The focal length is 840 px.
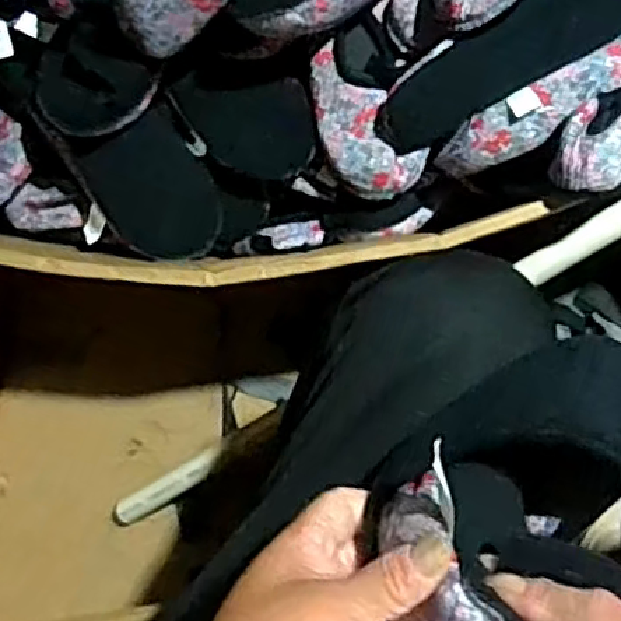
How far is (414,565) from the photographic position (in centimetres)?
33.3

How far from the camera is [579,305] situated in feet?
2.61

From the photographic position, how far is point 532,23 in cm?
64.0

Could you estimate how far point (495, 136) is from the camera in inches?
24.65

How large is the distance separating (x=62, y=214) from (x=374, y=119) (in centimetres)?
29.8

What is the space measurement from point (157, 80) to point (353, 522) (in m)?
0.46

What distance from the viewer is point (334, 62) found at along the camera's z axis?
2.219ft

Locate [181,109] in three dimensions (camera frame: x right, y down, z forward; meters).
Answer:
(-0.112, -0.179, 0.737)

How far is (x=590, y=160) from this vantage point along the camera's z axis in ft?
1.86

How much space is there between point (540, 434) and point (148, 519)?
551mm

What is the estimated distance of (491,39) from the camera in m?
0.64

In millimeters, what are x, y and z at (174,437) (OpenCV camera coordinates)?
(-129, 119, 867)

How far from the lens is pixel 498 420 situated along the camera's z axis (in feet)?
1.29

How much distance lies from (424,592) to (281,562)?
0.06m

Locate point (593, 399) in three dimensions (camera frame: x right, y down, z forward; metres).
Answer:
(0.137, 0.042, 0.398)

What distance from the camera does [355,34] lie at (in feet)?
2.24
